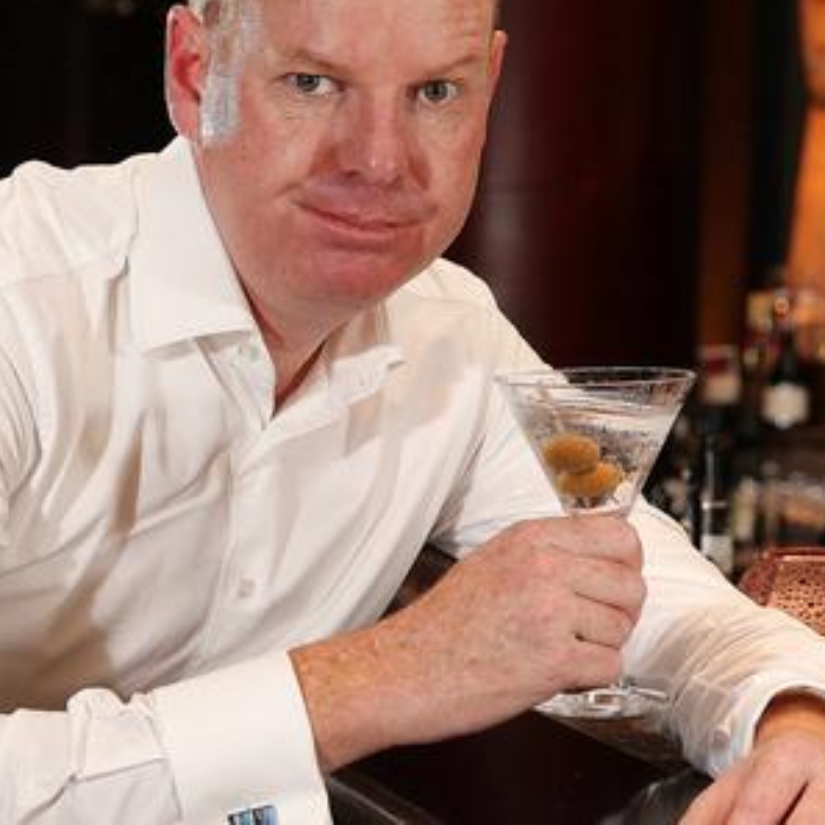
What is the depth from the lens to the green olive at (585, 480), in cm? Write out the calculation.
Edge pixels: (559, 491), (623, 472)
Physical size across the view ≈ 4.9 cm
Apparent size = √((623 − 559)² + (491 − 472)²) = 67 px
Focal length ≈ 2380 px
Distance = focal length × physical size ÷ apparent size = 2380 × 4.9 ÷ 67 = 174.1 cm
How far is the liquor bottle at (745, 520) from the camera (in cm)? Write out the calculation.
Edge pixels: (747, 475), (741, 573)
Physical size across the view ≈ 20.7 cm
Apparent size = √((747 − 741)² + (573 − 475)²) = 98 px
Distance = focal length × physical size ÷ apparent size = 2380 × 20.7 ÷ 98 = 502.7 cm
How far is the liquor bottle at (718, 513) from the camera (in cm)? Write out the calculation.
Edge pixels: (714, 434), (720, 572)
Physical size across the view ≈ 16.1 cm
Apparent size = √((720 − 714)² + (572 − 434)²) = 138 px
Distance = focal length × physical size ÷ apparent size = 2380 × 16.1 ÷ 138 = 277.7 cm
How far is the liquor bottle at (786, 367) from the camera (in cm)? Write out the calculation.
Edge pixels: (786, 287), (785, 431)
Physical size across the view ≈ 36.2 cm
Apparent size = √((786 − 785)² + (431 − 287)²) = 144 px
Distance = focal length × physical size ÷ apparent size = 2380 × 36.2 ÷ 144 = 598.3 cm
